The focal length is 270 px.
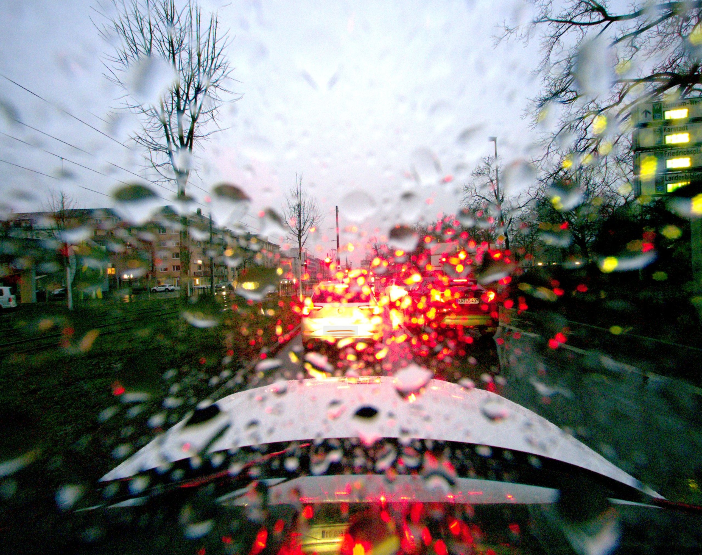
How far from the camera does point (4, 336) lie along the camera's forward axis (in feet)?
26.7

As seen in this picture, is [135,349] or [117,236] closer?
[135,349]

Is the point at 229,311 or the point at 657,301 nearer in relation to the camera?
the point at 657,301

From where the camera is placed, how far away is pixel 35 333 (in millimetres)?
8576

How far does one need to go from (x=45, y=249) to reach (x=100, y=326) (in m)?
31.7

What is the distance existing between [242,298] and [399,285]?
551 inches

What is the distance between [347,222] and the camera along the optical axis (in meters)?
31.5

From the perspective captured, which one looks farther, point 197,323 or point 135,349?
point 197,323

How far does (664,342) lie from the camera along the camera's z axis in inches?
217

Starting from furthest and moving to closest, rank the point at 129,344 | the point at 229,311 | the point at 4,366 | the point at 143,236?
the point at 143,236 > the point at 229,311 > the point at 129,344 > the point at 4,366

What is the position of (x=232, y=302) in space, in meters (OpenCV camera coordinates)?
(-8.05, 1.64, 18.33)

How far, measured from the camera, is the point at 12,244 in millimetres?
26565

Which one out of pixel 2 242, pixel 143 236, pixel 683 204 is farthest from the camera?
pixel 143 236

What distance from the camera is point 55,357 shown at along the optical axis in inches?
214

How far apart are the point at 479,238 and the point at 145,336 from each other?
48.5ft

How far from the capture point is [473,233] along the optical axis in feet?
47.1

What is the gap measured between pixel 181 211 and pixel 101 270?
42932 millimetres

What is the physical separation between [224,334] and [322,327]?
3381 mm

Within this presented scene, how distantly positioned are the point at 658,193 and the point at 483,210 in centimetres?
808

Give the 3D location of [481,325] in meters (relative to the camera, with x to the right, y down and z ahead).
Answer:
(3.06, 1.11, 6.17)

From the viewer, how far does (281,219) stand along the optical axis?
14.7m

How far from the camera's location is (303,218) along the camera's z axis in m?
13.9

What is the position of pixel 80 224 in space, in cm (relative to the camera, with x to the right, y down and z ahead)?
(-1522, -297, 1531)
